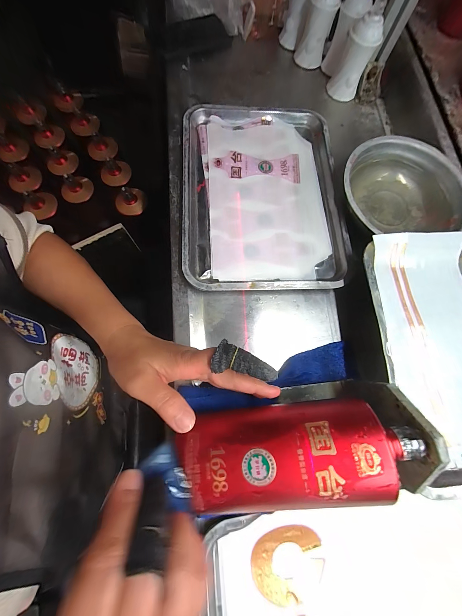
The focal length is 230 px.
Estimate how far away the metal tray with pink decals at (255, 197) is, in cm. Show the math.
Endpoints: (265, 110), (265, 291)
Actual span ≈ 29.7 cm
Apparent span = 291 - 110 = 181 px
Depth = focal length * actual span / apparent span = 230 * 29.7 / 181 = 37.7 cm
